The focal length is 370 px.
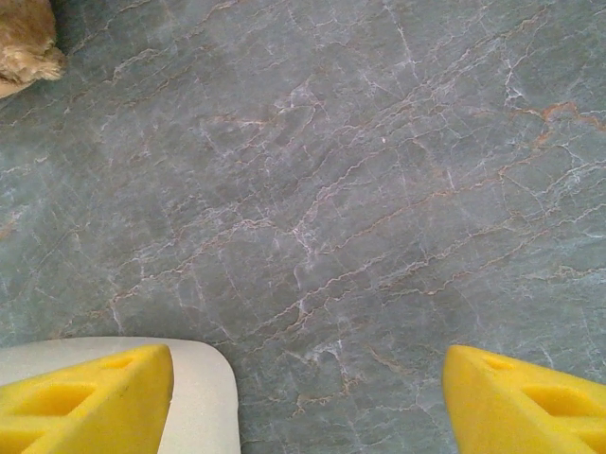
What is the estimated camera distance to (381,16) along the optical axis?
220 mm

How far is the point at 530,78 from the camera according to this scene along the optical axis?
0.197m

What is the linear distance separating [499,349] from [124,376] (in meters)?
0.188

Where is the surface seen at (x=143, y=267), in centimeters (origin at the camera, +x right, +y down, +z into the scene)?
(-11.3, 3.0, 25.5)

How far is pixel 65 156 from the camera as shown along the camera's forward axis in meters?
0.278

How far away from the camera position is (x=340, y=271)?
0.718 feet

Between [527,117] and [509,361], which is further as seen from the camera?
[527,117]

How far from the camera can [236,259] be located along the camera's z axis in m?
0.237

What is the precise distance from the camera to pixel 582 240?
0.614 ft

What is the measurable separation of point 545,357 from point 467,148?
0.116 m

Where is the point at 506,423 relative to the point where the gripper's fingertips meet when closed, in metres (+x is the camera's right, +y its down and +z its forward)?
(0.036, 0.001, -0.027)

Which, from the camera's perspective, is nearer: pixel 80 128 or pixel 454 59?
pixel 454 59

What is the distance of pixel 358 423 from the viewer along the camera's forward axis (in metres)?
0.212

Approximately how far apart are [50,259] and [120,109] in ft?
0.411

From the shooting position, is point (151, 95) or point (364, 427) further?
point (151, 95)

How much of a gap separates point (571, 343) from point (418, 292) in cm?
7.8

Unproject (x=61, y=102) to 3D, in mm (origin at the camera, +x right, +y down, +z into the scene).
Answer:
(-189, -93, 282)

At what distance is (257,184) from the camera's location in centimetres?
23.6

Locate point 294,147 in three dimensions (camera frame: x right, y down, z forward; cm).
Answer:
(-0.7, -4.8, 23.0)

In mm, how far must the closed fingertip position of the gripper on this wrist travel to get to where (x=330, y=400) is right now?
142

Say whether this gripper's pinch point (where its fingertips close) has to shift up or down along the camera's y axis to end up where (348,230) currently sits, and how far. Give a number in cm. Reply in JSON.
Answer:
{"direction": "up", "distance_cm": 3.1}

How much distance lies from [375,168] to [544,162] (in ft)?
0.290

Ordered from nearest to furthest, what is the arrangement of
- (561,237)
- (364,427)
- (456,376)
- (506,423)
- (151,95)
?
(506,423) < (456,376) < (561,237) < (364,427) < (151,95)

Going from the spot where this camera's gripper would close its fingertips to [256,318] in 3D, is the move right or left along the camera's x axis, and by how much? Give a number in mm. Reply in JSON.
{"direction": "left", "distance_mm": 32}

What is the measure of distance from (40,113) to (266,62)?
0.624ft

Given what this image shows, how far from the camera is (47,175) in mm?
282

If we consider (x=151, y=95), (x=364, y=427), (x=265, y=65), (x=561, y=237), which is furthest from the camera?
(x=151, y=95)
